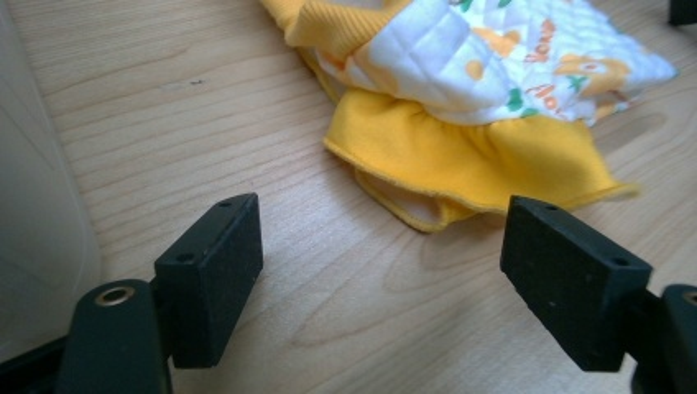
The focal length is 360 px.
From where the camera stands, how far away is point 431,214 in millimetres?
118

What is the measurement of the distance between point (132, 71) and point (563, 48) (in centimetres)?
17.6

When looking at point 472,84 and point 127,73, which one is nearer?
point 472,84

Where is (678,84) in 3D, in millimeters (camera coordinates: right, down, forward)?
(178, -61, 191)

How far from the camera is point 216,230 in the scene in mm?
73

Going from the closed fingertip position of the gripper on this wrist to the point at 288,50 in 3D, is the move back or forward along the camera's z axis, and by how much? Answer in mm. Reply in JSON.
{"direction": "forward", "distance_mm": 48}

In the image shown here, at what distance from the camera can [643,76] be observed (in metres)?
0.14

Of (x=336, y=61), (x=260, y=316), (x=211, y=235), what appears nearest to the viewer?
(x=211, y=235)

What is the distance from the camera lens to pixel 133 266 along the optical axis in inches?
4.14

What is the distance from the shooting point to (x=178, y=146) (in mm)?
127

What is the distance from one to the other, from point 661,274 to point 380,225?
0.10 m

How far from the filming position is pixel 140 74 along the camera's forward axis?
0.14 meters

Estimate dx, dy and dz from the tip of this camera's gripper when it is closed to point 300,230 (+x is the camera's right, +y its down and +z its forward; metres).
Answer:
(-0.026, 0.004, 0.004)

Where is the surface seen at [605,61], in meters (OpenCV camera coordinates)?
(0.099, -0.052, 0.136)

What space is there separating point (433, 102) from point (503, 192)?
36 mm

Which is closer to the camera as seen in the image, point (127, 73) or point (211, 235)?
point (211, 235)

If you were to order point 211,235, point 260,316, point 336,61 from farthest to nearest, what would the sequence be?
point 336,61, point 260,316, point 211,235

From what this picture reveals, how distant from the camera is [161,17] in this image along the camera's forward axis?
16.2 cm

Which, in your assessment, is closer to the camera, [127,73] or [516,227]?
[516,227]

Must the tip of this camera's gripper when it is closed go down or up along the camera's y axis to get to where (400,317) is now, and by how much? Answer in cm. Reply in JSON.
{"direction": "down", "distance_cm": 2.9}

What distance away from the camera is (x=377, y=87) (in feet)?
0.39

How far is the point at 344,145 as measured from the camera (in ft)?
0.39

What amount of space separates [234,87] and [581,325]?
138mm

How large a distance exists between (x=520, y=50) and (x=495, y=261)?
0.307 ft

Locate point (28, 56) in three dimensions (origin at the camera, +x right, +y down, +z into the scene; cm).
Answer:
(-12.4, -5.5, 13.8)

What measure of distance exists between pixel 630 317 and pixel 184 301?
8.0 centimetres

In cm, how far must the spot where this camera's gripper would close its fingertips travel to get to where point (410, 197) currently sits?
1.5
